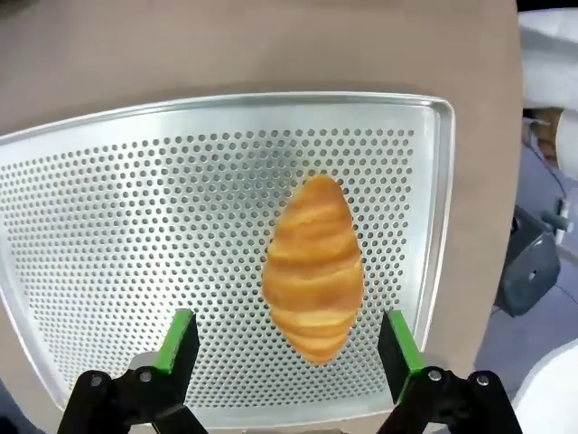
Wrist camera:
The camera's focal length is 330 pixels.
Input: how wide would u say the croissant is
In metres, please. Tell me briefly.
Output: 0.066 m
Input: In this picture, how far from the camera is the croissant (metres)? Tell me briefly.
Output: It's about 0.202 m away.
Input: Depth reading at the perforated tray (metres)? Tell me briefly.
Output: Around 0.226 m.
